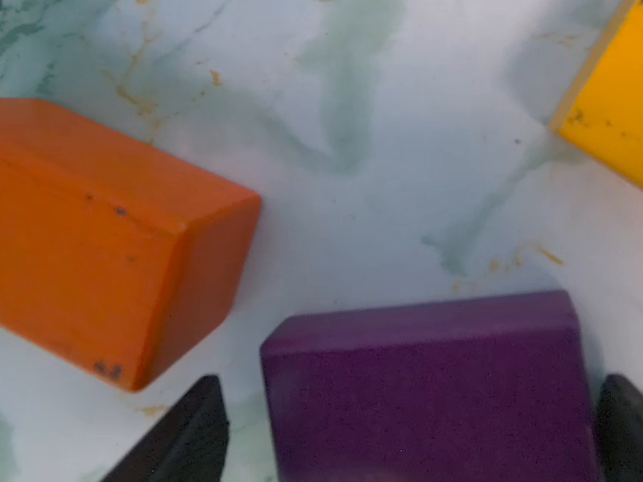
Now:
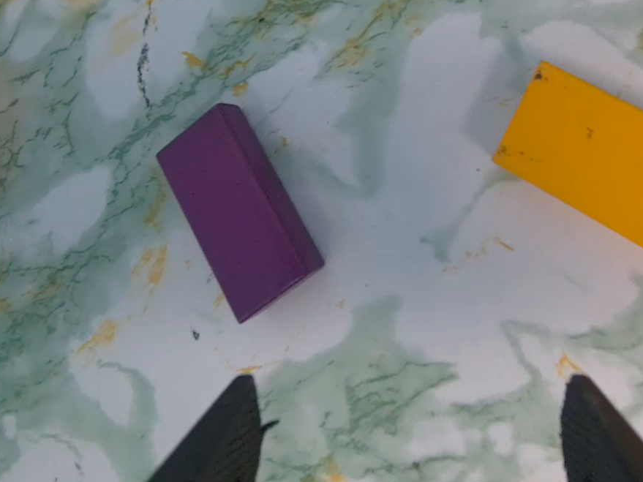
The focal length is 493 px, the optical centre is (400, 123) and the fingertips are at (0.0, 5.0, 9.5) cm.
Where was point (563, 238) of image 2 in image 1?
[642, 253]
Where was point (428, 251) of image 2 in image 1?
[432, 257]
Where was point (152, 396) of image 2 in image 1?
[8, 439]
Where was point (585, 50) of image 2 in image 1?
out of view
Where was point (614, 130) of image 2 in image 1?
out of view
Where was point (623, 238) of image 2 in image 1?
out of view
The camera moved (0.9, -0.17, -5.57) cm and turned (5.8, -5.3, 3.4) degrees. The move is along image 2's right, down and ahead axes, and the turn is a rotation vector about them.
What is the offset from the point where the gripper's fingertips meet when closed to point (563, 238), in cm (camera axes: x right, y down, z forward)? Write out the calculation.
Match in image 1: (642, 253)
Lens distortion: small
Corrected for the turn = (642, 253) rotated by (-5.8, 5.3, -3.4) degrees = (720, 299)
Parallax in x = 720 - 563 = 157 px
Pixels from centre = 720 - 400 = 320 px
Depth = (focal length * move right - pixels from centre * move ahead) / parallax = (493 * 0.9 - 320 * (-5.57)) / 157 = (443.7 - (-1782.4)) / 157 = 2226.1 / 157 = 14.2 cm
Right of the camera: about 4.7 cm
Down from the camera: about 3.1 cm
From the fingertips = (right, down, depth) - fingertips = (4.7, 3.1, 14.2) - (0.0, 5.0, 9.5) = (4.7, -1.9, 4.7) cm
Between the fingers? no
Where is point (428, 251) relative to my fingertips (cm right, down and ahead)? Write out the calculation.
Match in image 1: (432, 257)
Lens distortion: small
Corrected for the turn = (432, 257) rotated by (-5.8, 5.3, -3.4) degrees = (490, 311)
Parallax in x = 490 - 428 = 62 px
Pixels from centre = 490 - 400 = 90 px
Depth = (focal length * move right - pixels from centre * move ahead) / parallax = (493 * 0.9 - 90 * (-5.57)) / 62 = (443.7 - (-501.3)) / 62 = 945 / 62 = 15.2 cm
Right of the camera: about 0.9 cm
Down from the camera: about 3.7 cm
From the fingertips = (right, down, depth) - fingertips = (0.9, 3.7, 15.2) - (0.0, 5.0, 9.5) = (0.9, -1.3, 5.7) cm
Between the fingers? no
